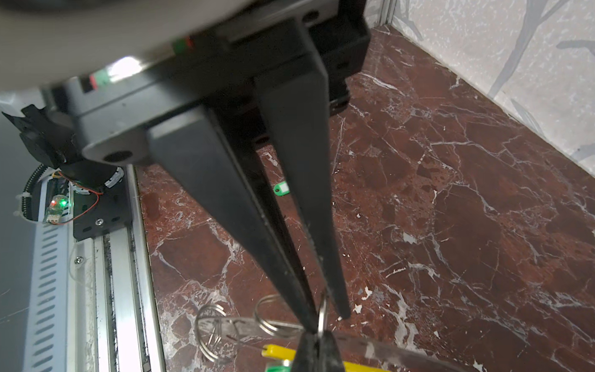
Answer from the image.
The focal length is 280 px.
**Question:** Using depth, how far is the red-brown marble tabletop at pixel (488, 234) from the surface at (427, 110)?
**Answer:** about 273 millimeters

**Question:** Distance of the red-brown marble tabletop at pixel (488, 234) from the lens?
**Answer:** about 406 millimeters

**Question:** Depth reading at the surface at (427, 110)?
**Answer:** about 574 millimeters

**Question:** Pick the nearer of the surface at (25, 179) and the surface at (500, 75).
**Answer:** the surface at (25, 179)

